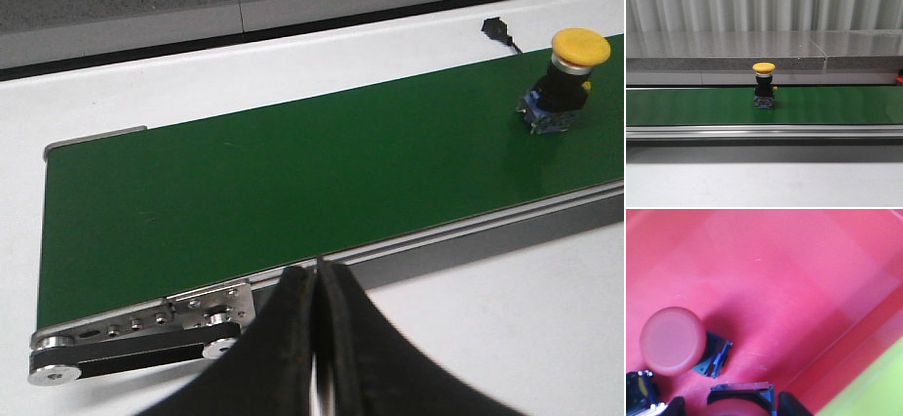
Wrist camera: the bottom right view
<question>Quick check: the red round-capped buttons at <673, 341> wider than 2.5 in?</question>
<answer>No.</answer>
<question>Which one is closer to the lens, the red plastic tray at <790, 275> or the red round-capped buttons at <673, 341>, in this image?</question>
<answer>The red round-capped buttons.</answer>
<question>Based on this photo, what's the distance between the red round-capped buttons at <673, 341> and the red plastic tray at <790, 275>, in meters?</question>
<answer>0.117 m.</answer>
